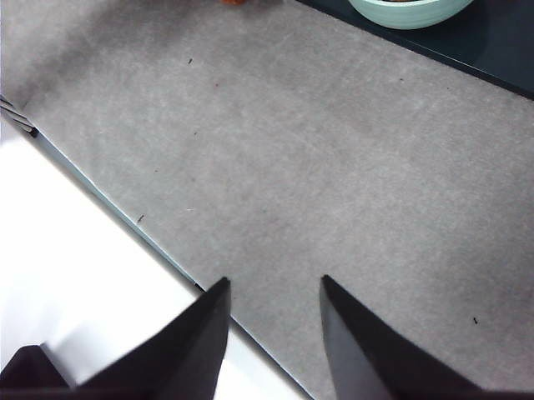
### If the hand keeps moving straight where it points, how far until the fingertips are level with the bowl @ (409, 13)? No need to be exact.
7in

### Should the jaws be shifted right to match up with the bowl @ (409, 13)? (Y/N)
Y

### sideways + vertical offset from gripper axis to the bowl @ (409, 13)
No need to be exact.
right 3in; up 4in

